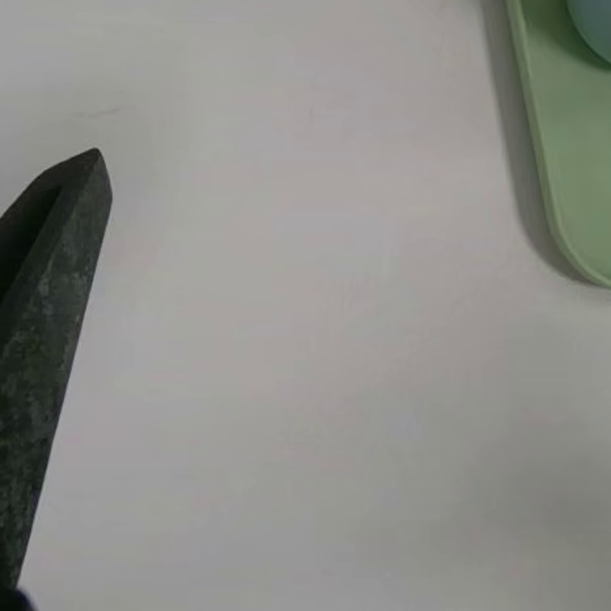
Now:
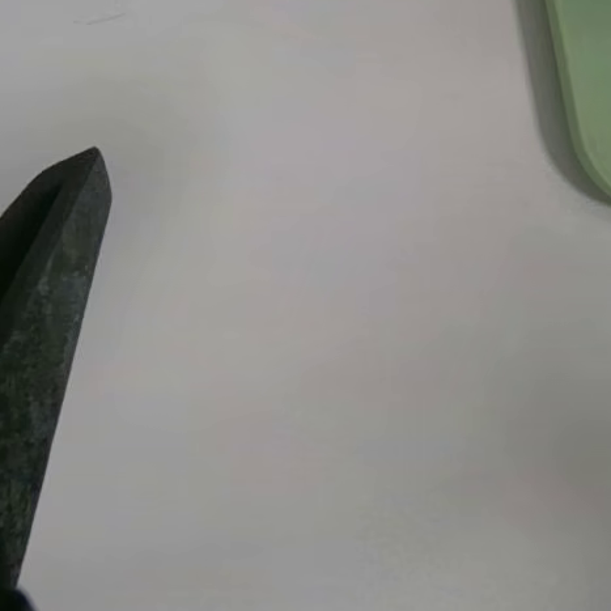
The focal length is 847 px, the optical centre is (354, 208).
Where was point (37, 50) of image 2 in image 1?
[39, 136]
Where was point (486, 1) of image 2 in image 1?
[465, 89]
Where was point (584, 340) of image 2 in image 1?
[557, 413]
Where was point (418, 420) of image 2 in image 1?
[397, 491]
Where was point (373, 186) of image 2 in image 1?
[356, 265]
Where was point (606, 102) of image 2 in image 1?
[579, 185]
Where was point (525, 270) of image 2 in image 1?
[501, 345]
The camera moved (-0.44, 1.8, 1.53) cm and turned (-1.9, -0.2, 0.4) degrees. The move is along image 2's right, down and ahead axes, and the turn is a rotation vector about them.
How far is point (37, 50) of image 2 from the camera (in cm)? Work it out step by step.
Match in image 1: (39, 136)
Lens distortion: small
Without the rotation = (39, 136) rotated by (1.9, 0.2, -0.4) degrees = (41, 110)
Parallax in y = 110 - 50 = 60 px
Pixels from centre = 110 - 208 = -98 px
Depth = (focal length × move down - pixels from centre × move ahead) / parallax = (847 × 1.8 - (-98) × 1.53) / 60 = (1524.6 - (-149.94)) / 60 = 1674.54 / 60 = 27.9 cm
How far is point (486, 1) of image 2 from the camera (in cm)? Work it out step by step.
Match in image 1: (465, 89)
Lens distortion: small
Without the rotation = (465, 89) rotated by (1.9, 0.2, -0.4) degrees = (468, 59)
Parallax in y = 59 - 1 = 58 px
Pixels from centre = 59 - 208 = -149 px
Depth = (focal length × move down - pixels from centre × move ahead) / parallax = (847 × 1.8 - (-149) × 1.53) / 58 = (1524.6 - (-227.97)) / 58 = 1752.57 / 58 = 30.2 cm
